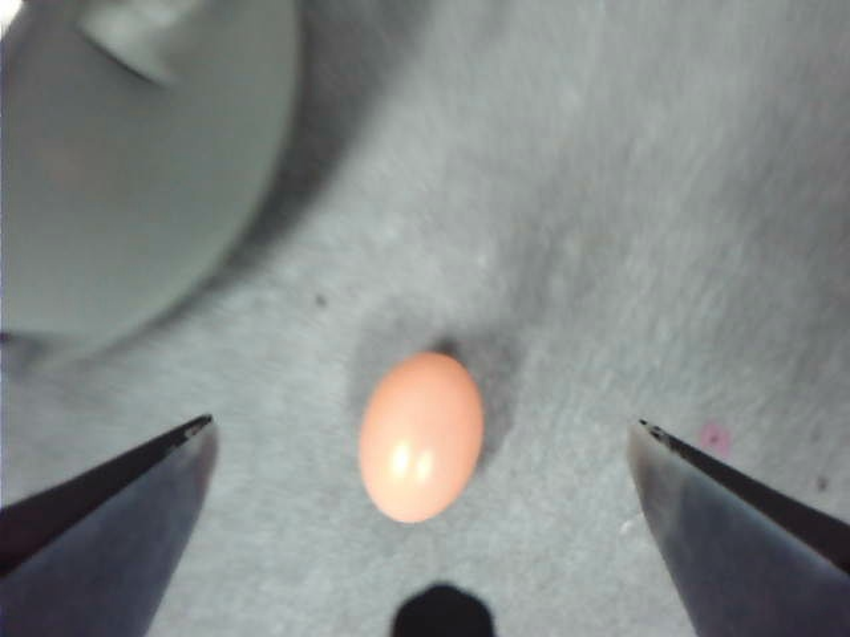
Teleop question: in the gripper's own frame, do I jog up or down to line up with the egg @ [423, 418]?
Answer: Down
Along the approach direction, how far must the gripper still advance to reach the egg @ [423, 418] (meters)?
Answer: 0.059 m
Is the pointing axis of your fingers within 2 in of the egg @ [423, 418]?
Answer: Yes
